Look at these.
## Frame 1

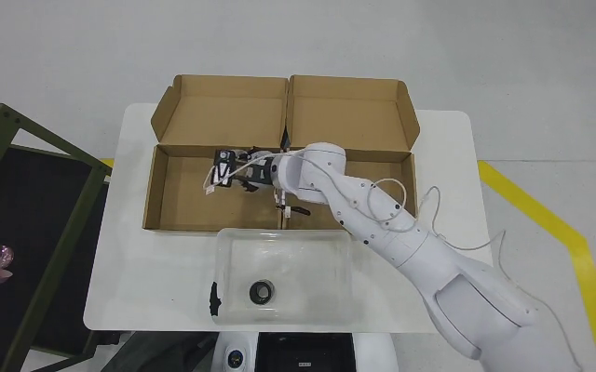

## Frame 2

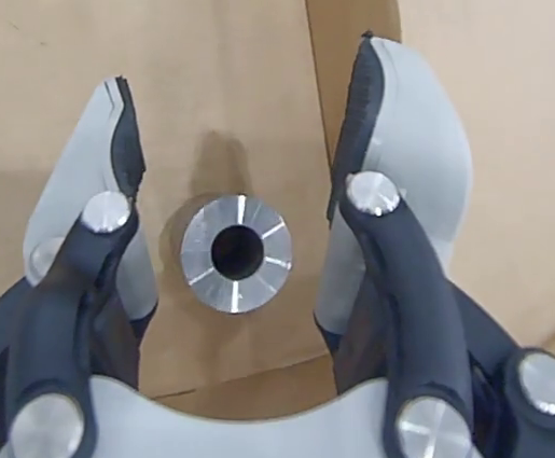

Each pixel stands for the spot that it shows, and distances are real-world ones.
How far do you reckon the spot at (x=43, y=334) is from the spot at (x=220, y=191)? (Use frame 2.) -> 15.5 cm
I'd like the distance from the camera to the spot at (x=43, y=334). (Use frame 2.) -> 7.4 cm
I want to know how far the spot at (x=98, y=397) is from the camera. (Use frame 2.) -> 6.9 cm
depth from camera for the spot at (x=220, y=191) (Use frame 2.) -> 22.6 cm
